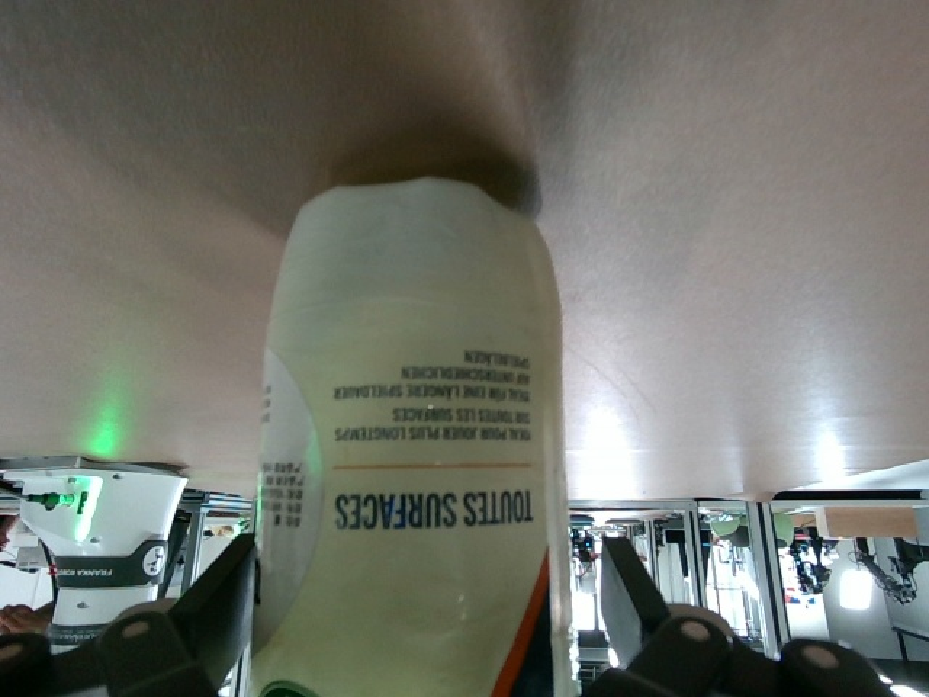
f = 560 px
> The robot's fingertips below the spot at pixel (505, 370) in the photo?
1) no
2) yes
2) yes
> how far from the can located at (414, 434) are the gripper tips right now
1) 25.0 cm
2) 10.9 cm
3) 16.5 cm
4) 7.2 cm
4) 7.2 cm
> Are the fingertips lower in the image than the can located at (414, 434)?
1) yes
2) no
1) yes
